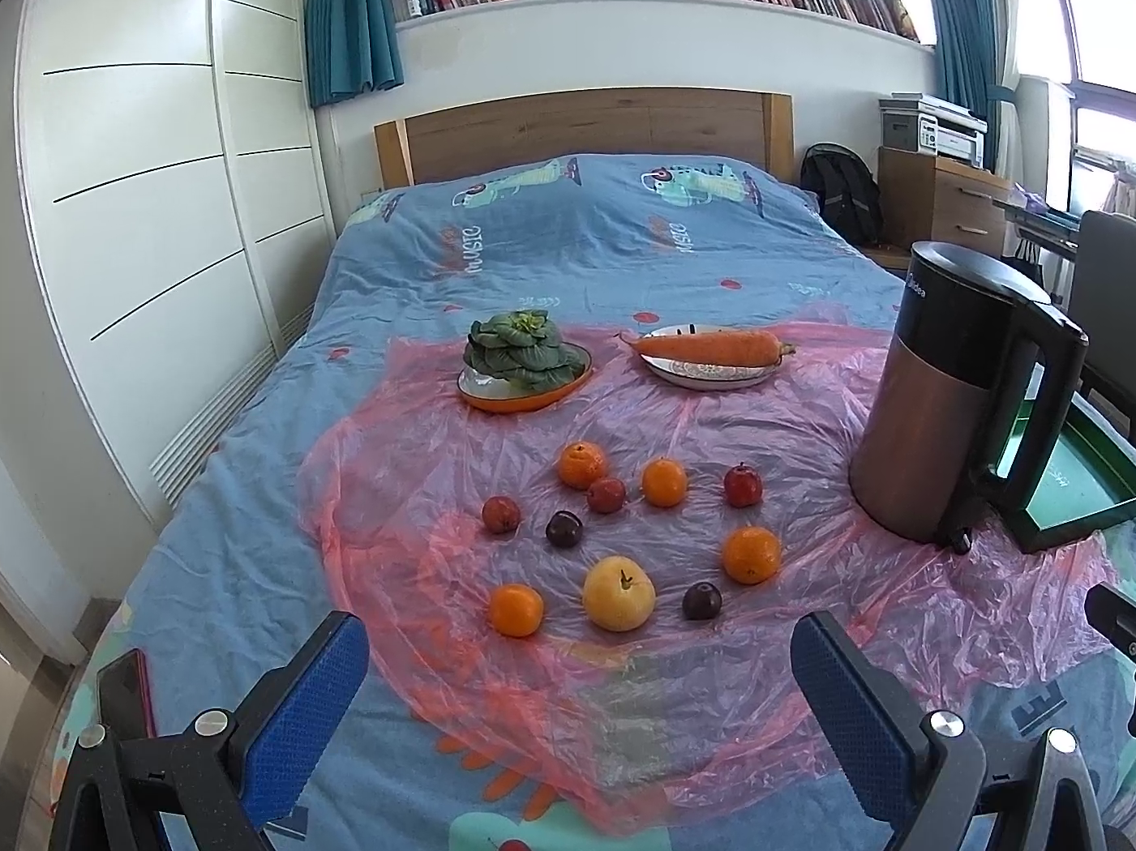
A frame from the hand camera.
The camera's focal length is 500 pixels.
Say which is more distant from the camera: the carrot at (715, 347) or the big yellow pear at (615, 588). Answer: carrot
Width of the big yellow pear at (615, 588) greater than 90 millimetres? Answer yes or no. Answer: No
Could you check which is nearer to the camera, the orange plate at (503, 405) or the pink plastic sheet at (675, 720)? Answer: pink plastic sheet
